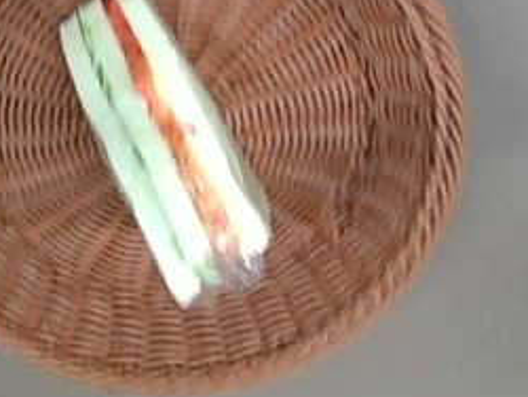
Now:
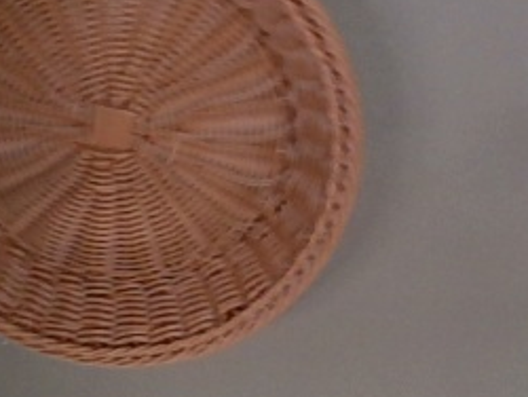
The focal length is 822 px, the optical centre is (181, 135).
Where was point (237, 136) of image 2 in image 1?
[308, 145]
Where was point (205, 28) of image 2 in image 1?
[290, 22]
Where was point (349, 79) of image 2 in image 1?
[461, 99]
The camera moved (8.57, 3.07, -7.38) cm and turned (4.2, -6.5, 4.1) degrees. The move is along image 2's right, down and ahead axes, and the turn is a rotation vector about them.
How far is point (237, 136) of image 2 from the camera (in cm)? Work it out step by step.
In image 1: (308, 145)
Lens distortion: small
With the camera's turn undone = (308, 145) rotated by (-4.2, 6.5, -4.1) degrees = (409, 194)
Disparity in x = 409 - 237 = 172 px
Pixels from centre = 409 - 181 = 228 px
Depth = (focal length * move right - pixels from centre * move ahead) / disparity = (822 * 8.57 - 228 * (-7.38)) / 172 = (7044.54 - (-1682.64)) / 172 = 8727.18 / 172 = 50.7 cm
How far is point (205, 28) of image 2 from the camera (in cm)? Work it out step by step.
In image 1: (290, 22)
Lens distortion: small
With the camera's turn undone = (290, 22) rotated by (-4.2, 6.5, -4.1) degrees = (379, 70)
Disparity in x = 379 - 205 = 174 px
Pixels from centre = 379 - 181 = 198 px
Depth = (focal length * move right - pixels from centre * move ahead) / disparity = (822 * 8.57 - 198 * (-7.38)) / 174 = (7044.54 - (-1461.24)) / 174 = 8505.78 / 174 = 48.9 cm
